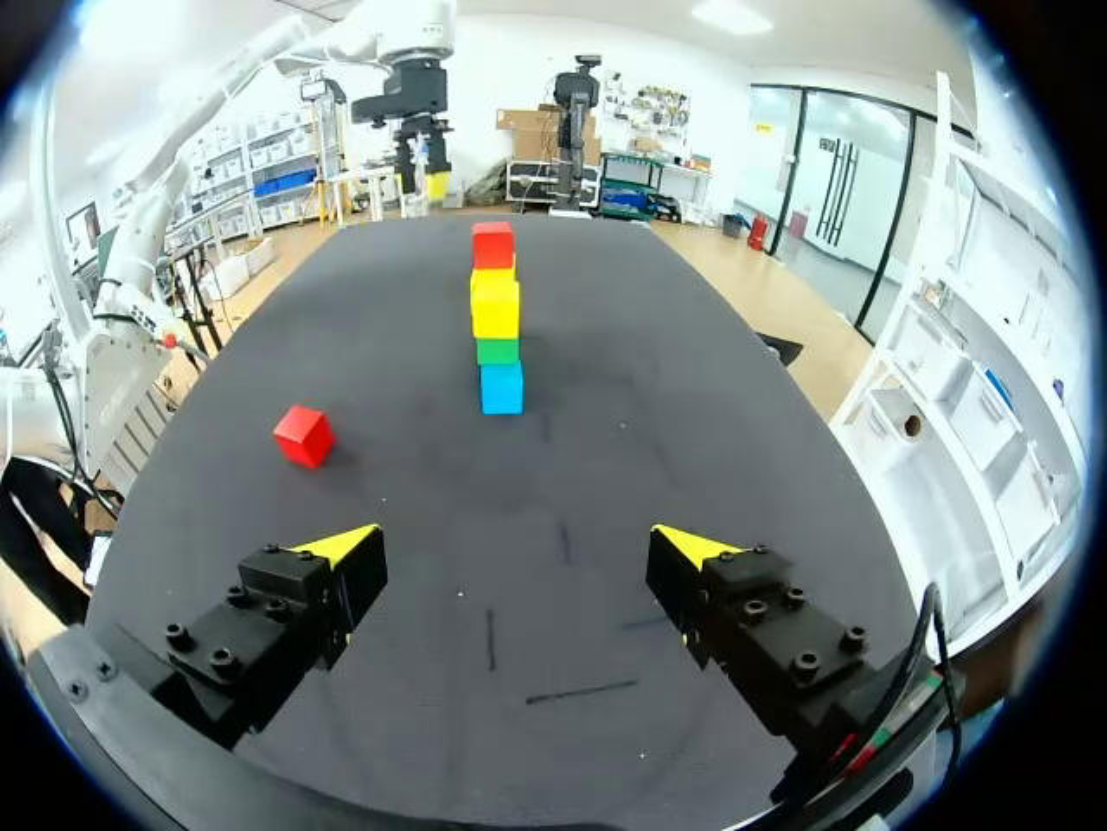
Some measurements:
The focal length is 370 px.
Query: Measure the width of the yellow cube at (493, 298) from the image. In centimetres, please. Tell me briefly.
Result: About 3.0 cm.
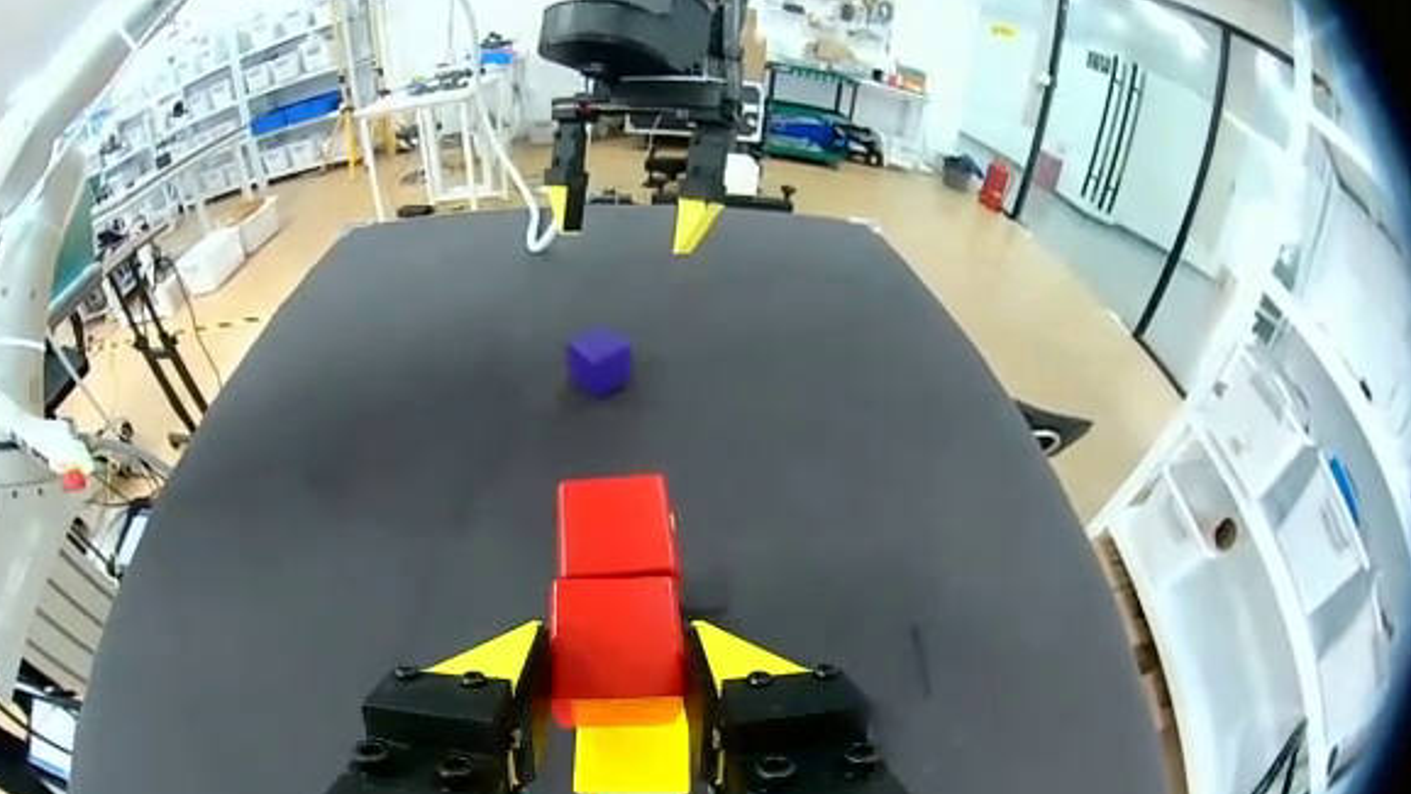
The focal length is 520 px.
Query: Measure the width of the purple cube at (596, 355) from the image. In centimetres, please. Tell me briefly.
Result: About 4.2 cm.
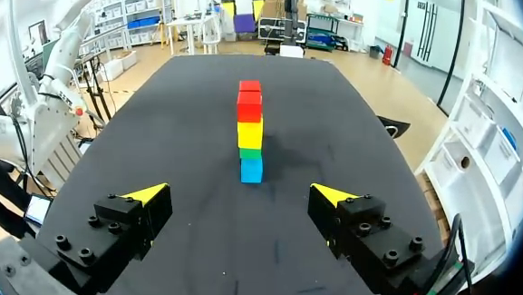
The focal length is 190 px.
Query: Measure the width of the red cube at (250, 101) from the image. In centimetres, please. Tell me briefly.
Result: About 2.8 cm.
